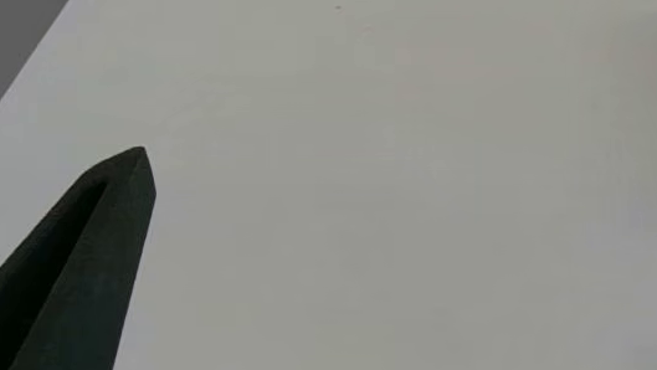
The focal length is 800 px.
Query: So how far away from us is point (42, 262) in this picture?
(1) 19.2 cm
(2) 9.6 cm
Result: (2) 9.6 cm
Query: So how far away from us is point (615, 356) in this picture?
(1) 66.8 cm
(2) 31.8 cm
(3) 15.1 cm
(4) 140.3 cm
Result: (2) 31.8 cm
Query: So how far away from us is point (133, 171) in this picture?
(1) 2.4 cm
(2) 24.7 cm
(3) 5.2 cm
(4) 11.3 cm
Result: (4) 11.3 cm
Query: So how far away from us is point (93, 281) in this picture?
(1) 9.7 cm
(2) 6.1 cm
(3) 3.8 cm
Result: (1) 9.7 cm
